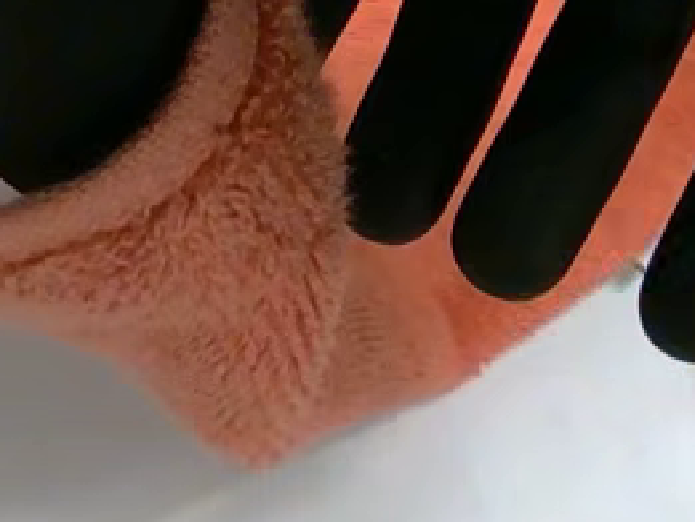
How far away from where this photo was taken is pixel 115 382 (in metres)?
0.24

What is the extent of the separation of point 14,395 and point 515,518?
147 millimetres

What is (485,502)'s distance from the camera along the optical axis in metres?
0.29

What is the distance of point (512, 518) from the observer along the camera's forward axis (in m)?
0.30

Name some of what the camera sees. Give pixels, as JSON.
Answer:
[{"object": "towel", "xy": [203, 227]}]

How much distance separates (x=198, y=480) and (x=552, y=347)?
12.6 centimetres

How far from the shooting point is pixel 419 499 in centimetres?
28.0

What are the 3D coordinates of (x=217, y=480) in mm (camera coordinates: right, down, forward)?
(-31, 52, 247)

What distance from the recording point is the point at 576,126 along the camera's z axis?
128 mm

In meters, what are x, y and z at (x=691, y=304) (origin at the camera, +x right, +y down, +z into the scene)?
(0.040, 0.005, 0.122)

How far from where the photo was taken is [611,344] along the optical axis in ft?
1.10

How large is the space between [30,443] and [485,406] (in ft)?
0.43

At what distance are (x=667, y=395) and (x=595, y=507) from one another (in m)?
0.05

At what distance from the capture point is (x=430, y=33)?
5.23 inches

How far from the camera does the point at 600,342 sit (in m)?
0.33
